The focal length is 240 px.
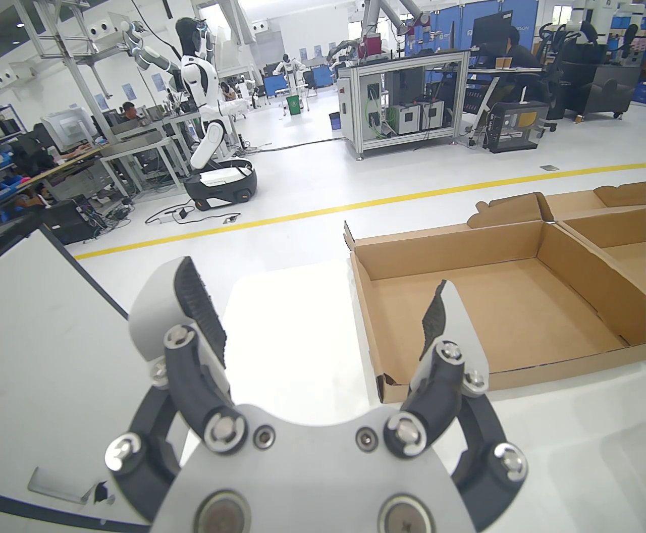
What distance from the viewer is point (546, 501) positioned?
0.584 ft

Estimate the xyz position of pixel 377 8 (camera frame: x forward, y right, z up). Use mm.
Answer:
(2379, 663, 2799)

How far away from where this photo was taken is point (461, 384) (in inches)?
2.95

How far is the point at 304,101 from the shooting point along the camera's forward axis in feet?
19.071

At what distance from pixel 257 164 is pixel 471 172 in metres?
2.612

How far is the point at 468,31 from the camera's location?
237.1cm

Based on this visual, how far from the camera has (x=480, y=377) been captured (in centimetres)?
7.9

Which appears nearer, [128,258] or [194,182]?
[128,258]

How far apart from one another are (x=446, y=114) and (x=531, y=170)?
50.49 inches

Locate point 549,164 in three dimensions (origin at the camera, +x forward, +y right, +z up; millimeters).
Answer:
(2058, 2149, 966)

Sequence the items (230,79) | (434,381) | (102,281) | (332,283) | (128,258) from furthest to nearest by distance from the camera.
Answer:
(230,79), (128,258), (102,281), (332,283), (434,381)

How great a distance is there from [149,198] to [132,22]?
1955 mm

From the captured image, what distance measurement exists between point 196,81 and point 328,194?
4.700 ft

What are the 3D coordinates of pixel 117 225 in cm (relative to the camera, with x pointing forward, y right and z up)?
(270.9, -229.9, 51.3)

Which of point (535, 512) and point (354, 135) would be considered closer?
point (535, 512)

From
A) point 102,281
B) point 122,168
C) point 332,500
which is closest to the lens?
point 332,500

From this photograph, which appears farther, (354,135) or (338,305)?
(354,135)

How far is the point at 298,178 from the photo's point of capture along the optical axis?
8.970ft

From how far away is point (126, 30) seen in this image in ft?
7.595

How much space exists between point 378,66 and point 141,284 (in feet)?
9.901

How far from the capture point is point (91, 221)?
8.509ft

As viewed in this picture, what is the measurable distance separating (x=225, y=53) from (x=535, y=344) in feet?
21.524

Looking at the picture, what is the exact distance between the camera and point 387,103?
2.844 meters
